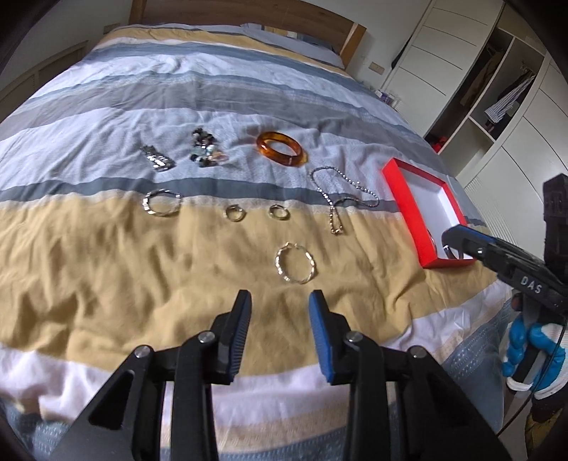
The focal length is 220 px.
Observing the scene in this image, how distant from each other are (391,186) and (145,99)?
19.04 inches

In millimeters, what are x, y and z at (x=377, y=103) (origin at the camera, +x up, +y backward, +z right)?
(634, -804, 451)

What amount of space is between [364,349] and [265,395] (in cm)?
10.7

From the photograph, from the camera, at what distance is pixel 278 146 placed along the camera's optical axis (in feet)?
1.028

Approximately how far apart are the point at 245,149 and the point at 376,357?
284 millimetres

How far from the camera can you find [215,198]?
0.217 metres

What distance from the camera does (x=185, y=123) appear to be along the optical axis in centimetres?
27.5

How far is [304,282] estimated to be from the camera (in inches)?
7.72

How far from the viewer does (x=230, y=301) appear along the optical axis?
15.9cm

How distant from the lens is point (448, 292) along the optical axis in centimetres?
27.2

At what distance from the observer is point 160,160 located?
0.725 feet

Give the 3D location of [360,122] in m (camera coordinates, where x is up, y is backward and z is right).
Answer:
(0.316, -0.502, 0.215)

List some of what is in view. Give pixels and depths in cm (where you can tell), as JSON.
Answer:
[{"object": "chain necklace", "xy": [342, 193]}, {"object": "amber bangle", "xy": [282, 148]}, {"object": "twisted gold hoop", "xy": [294, 262]}, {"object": "metal watch band", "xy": [158, 159]}, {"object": "silver bracelet", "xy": [162, 203]}, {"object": "red box", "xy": [409, 210], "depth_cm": 30.5}]

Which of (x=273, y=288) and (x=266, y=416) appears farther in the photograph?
(x=273, y=288)

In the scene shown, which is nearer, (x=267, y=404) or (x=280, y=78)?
(x=267, y=404)

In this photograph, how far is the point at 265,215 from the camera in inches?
8.86

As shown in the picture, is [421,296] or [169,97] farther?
[169,97]

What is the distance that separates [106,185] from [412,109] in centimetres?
204.4
